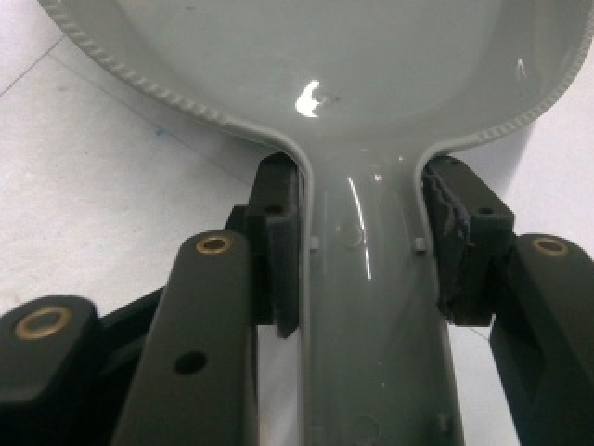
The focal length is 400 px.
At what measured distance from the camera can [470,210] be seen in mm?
77

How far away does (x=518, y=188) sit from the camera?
0.137 metres

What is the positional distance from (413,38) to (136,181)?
100 millimetres

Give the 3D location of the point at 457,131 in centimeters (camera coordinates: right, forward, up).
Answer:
(4.4, 10.6, 2.5)

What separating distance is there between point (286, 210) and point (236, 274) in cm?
1.8

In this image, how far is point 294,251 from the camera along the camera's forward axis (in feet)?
0.276

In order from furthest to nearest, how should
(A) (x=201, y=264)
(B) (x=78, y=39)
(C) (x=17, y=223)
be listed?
1. (C) (x=17, y=223)
2. (B) (x=78, y=39)
3. (A) (x=201, y=264)

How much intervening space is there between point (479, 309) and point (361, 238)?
0.099 ft

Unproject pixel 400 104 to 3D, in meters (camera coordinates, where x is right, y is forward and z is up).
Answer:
(0.032, 0.124, 0.037)

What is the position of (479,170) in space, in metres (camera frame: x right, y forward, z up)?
(0.065, 0.138, 0.019)

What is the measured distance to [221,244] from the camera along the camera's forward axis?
0.081 metres

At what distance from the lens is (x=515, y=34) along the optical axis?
12.9 centimetres

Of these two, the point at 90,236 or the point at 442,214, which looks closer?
the point at 442,214

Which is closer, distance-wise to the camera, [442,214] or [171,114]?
[442,214]

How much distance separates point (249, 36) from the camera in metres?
0.126

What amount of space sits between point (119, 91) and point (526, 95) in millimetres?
123

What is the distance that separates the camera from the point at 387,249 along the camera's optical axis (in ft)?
0.301

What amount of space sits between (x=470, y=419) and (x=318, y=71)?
116mm

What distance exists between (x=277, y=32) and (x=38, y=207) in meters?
0.087

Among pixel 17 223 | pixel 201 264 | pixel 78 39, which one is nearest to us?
pixel 201 264

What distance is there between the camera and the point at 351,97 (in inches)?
4.83

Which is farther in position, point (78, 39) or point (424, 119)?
point (424, 119)

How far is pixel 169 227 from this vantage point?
122 mm
